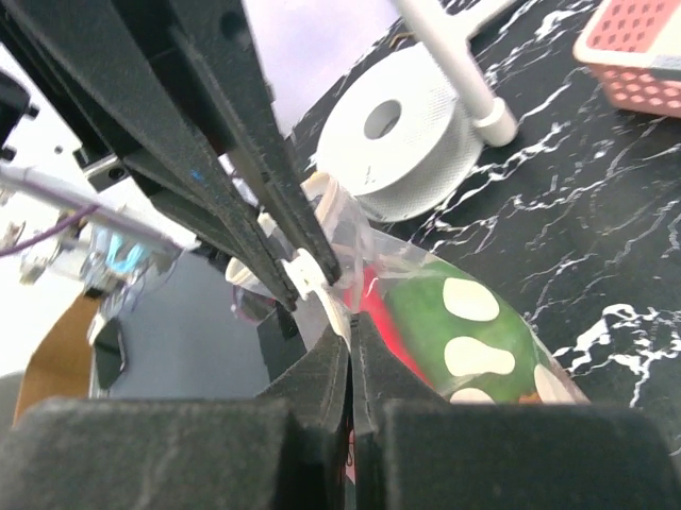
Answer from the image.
> If you stretched a string from the spot at pixel [648, 373] straight to the spot at pixel [34, 322], how long would it be (cm)?
About 249.5 cm.
> How do the spot at pixel [454, 135] and the spot at pixel [9, 483] compare, which is closer to the camera?
The spot at pixel [9, 483].
> the spot at pixel [596, 390] vs the spot at pixel [83, 126], which is further away
The spot at pixel [596, 390].
> Calculate the distance from the spot at pixel [83, 126] to the spot at pixel [495, 46]. I need it in cm.
About 51.6 cm.
> Please tell me the depth of the spot at pixel [648, 373] as seen from the camera. I need it in cm.
About 31.2 cm.
